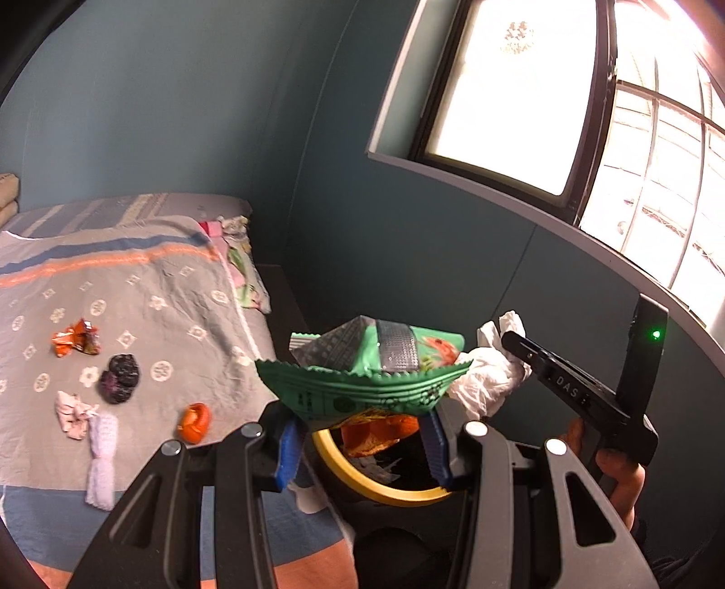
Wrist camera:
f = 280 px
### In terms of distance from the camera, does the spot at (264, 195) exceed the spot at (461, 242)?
yep

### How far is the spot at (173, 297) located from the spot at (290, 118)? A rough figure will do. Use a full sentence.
A straight line from the spot at (173, 297) to the spot at (290, 118) would be 1.35 metres long.

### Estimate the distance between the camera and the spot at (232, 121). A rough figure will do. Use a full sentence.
Seen from the camera, the spot at (232, 121) lies at a depth of 1.19 metres.

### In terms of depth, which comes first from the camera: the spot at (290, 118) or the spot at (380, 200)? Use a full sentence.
Between the spot at (290, 118) and the spot at (380, 200), the lens is nearest to the spot at (380, 200).

